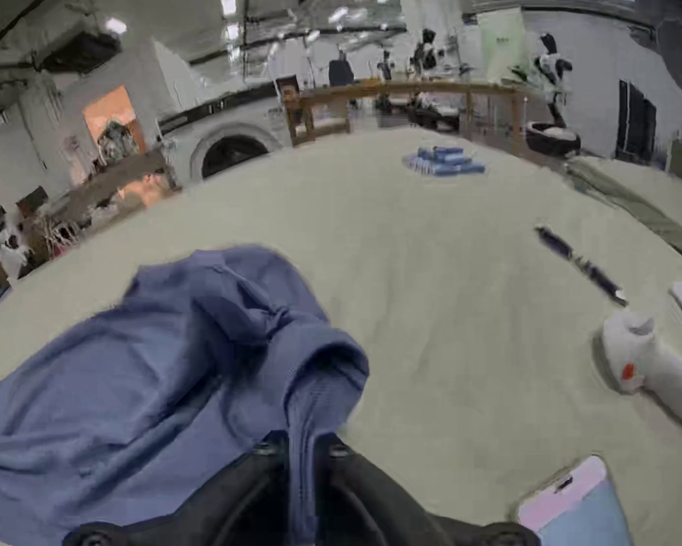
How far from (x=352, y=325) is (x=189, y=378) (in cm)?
13.2

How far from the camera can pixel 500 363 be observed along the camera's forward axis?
17.7 cm

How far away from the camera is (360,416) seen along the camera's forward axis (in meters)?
0.17

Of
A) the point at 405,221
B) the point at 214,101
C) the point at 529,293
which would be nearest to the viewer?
the point at 529,293

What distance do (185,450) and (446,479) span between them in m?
0.15

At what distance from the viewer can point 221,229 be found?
0.43 metres

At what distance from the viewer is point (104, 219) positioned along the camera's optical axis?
1.50m

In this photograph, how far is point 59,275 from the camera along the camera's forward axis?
1.645 feet

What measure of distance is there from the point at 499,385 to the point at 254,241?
332 mm

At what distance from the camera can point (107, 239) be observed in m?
0.60

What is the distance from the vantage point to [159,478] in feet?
0.33

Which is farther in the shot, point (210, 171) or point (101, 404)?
point (210, 171)

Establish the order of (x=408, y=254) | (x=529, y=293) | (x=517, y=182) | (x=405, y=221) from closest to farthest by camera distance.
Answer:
(x=529, y=293), (x=408, y=254), (x=405, y=221), (x=517, y=182)

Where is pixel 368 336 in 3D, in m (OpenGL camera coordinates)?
(0.022, -0.050, -0.216)

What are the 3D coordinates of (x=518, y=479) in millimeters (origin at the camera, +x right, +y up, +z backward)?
(111, -113, -112)

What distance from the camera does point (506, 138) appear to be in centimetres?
345.6

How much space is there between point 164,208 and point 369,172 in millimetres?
554

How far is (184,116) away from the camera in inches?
41.28

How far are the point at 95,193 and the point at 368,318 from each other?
1.68 meters

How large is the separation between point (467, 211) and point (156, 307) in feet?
1.28

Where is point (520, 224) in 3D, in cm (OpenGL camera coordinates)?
(23.5, 6.9, -31.9)

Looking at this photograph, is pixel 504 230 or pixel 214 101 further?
pixel 214 101

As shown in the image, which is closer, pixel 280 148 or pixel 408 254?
pixel 408 254
